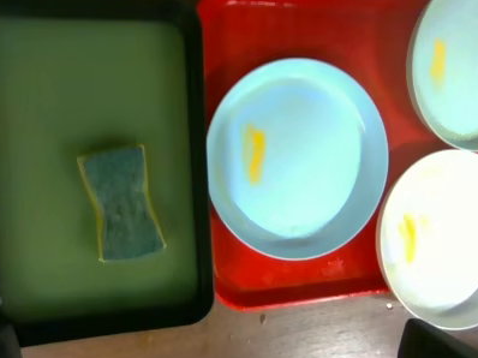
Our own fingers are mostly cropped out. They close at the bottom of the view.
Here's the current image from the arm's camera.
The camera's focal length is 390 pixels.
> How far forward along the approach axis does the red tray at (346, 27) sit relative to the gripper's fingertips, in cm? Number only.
36.4
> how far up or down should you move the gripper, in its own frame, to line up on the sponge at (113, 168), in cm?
down 4.3
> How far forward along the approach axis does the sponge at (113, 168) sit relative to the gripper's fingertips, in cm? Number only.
23.5
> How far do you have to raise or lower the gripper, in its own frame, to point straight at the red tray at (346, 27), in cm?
up 6.3
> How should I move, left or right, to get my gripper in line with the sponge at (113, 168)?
left
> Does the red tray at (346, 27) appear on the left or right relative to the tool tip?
right
